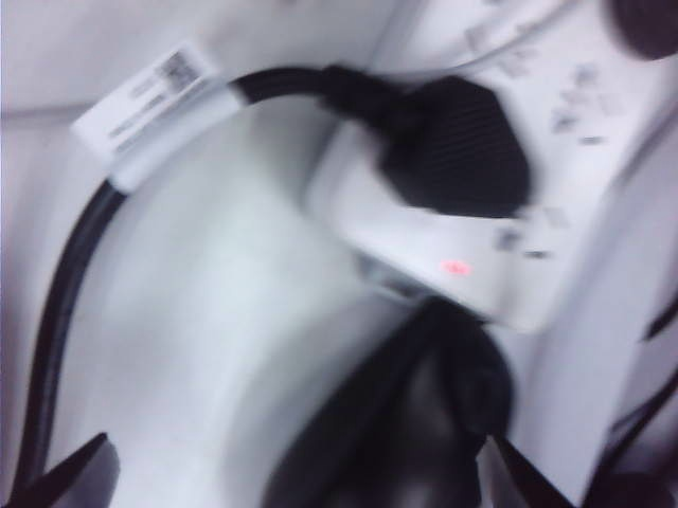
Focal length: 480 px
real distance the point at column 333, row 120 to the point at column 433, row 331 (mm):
76
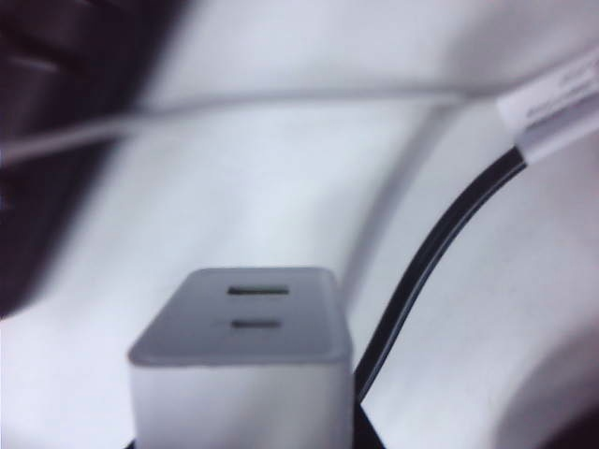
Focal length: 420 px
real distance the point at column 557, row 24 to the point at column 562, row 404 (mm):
120
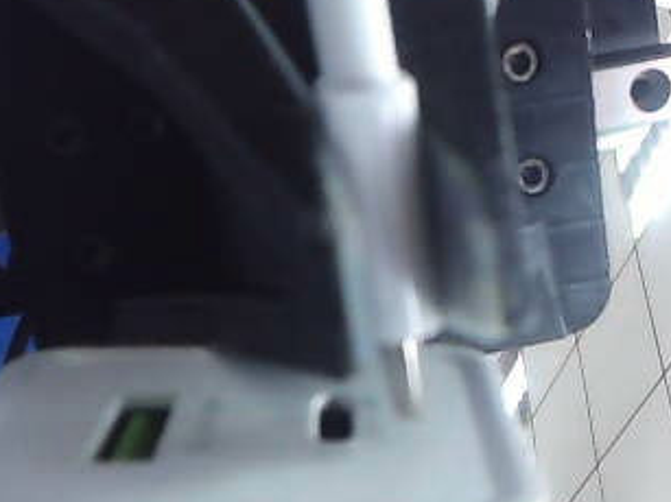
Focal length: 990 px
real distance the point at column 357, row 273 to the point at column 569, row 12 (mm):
90
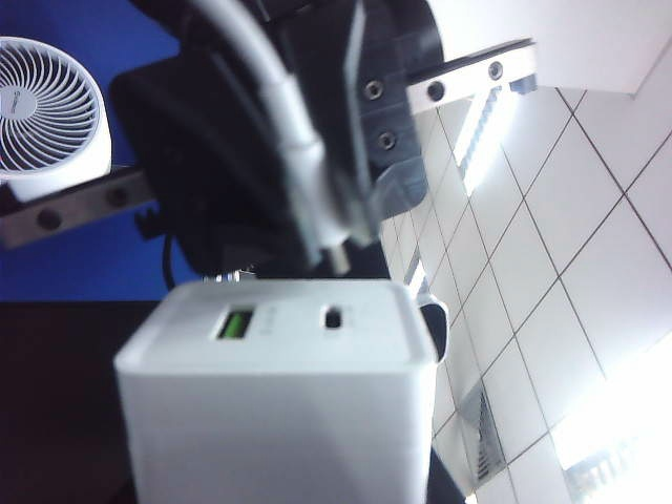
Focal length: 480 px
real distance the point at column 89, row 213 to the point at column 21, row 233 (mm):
21
